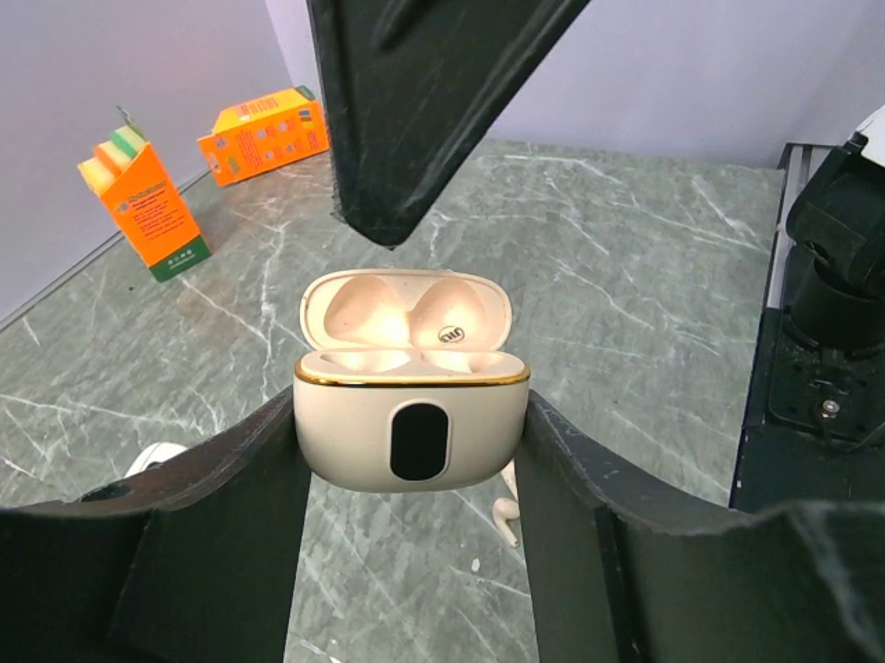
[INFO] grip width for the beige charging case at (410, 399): 51 millimetres
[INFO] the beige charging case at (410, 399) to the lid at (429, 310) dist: 34 millimetres
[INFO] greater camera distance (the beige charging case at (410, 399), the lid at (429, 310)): The lid
